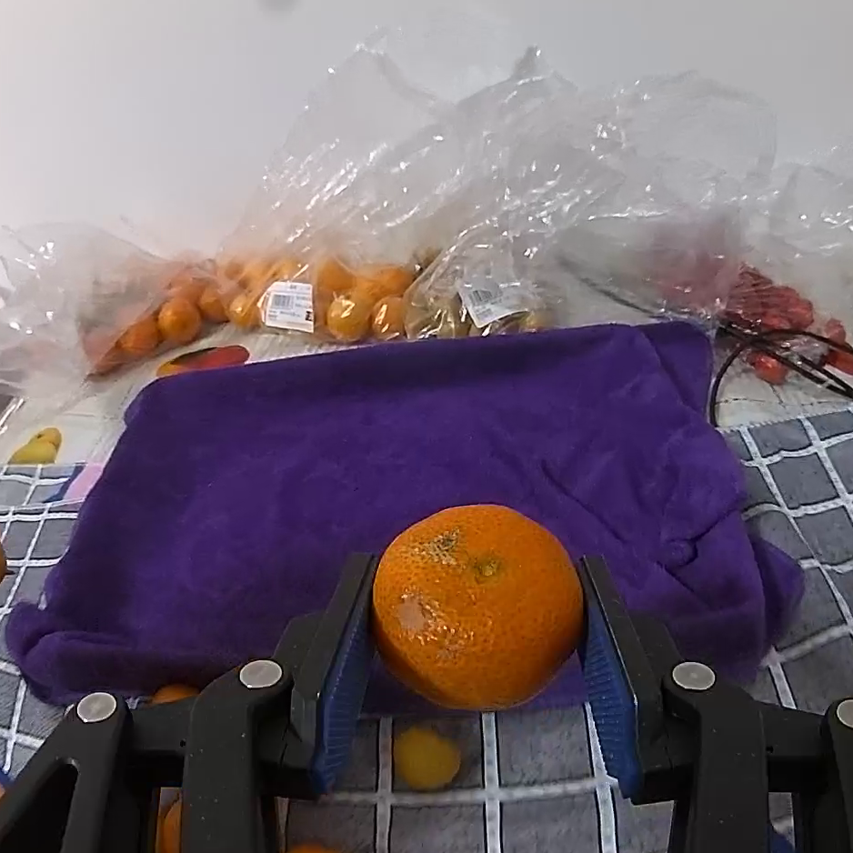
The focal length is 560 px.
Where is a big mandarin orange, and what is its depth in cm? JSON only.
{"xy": [478, 593], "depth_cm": 9.3}
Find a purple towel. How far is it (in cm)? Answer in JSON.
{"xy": [231, 503], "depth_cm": 29.5}
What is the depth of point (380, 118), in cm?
34.9
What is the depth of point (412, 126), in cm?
36.7
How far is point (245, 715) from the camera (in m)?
0.066
